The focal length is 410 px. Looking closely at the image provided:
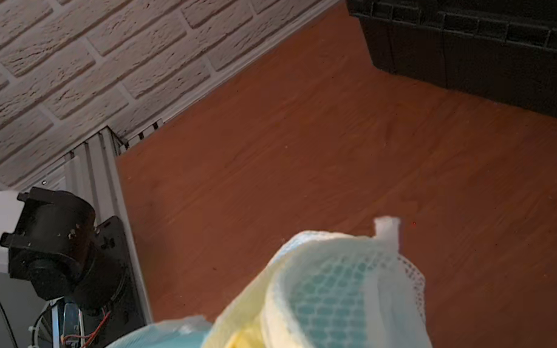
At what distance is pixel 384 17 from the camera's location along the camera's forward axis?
1.487 feet

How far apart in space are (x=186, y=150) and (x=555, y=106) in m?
0.442

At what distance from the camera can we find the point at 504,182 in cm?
40.2

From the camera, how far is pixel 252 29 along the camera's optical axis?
28.68 inches

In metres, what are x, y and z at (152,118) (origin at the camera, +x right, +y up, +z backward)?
(-0.232, 0.096, -0.732)

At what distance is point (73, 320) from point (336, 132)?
1.244 ft

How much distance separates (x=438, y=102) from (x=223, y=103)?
11.98 inches

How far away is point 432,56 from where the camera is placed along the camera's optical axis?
456mm

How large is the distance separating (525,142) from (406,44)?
156 millimetres

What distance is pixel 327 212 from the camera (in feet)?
1.478

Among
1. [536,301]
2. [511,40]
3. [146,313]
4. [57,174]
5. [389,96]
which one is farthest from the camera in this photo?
[57,174]

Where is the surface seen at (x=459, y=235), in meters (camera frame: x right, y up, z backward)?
(0.165, -0.052, -0.387)

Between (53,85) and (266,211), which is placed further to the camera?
(53,85)

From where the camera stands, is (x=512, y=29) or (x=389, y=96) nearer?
(x=512, y=29)

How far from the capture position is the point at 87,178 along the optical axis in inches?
24.91

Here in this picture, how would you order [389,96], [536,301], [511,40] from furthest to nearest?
[389,96], [511,40], [536,301]

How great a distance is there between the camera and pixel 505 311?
33.9cm

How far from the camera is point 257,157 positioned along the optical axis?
0.537 metres

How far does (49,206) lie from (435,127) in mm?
423

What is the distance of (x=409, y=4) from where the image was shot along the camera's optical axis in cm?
42.5

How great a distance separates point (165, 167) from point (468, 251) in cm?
40.0

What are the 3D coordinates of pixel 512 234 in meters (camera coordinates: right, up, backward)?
(0.205, -0.049, -0.372)
